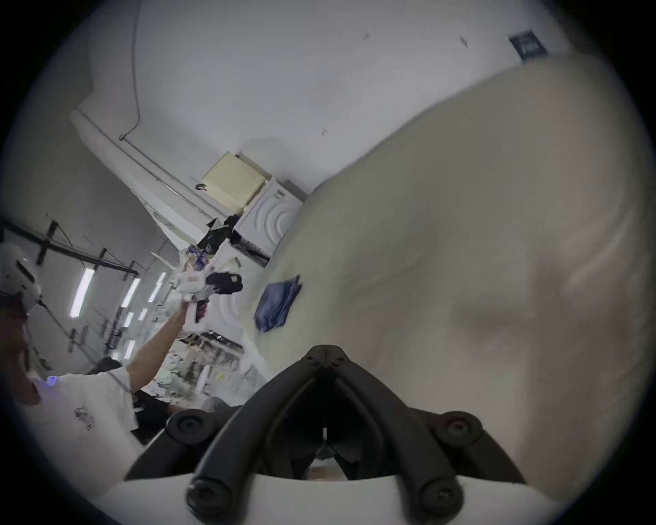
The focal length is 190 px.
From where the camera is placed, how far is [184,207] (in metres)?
1.793

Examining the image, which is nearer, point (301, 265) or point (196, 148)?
point (301, 265)

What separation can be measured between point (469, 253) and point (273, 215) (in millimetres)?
1395

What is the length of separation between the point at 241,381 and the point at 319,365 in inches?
90.69

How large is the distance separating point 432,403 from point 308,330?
31.9 centimetres

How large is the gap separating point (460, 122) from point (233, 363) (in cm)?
297.0

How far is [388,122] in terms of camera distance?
0.838 metres

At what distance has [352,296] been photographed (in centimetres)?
37.9

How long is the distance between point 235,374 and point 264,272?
1.653 metres

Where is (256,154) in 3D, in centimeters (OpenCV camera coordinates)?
(-61.7, -93.7, 144.6)

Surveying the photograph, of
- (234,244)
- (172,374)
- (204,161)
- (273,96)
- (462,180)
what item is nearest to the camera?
(462,180)

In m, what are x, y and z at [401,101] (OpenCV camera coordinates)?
(0.368, -0.803, 0.700)

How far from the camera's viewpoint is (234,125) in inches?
47.70

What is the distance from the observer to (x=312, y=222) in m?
0.944

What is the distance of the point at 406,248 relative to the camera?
332 millimetres

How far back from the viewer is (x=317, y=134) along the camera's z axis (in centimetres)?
109.0

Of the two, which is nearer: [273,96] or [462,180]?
[462,180]

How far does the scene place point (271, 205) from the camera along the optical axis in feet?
4.683

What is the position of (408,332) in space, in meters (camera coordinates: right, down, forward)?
(0.108, 0.094, 0.236)

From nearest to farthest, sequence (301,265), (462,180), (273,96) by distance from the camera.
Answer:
(462,180), (301,265), (273,96)

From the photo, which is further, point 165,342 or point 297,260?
point 297,260

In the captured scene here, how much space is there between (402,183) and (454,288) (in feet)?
1.171

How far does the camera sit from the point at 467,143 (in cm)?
32.0
